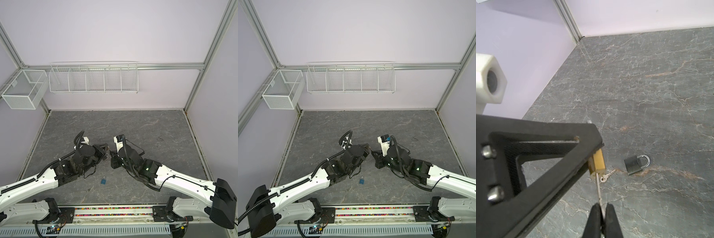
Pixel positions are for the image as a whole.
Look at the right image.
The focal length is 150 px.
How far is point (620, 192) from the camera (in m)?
0.30
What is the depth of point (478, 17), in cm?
46.2
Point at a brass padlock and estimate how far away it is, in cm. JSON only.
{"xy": [598, 163], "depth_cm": 9.9}
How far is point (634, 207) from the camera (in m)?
0.28
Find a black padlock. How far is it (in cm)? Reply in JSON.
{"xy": [636, 164], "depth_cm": 30.6}
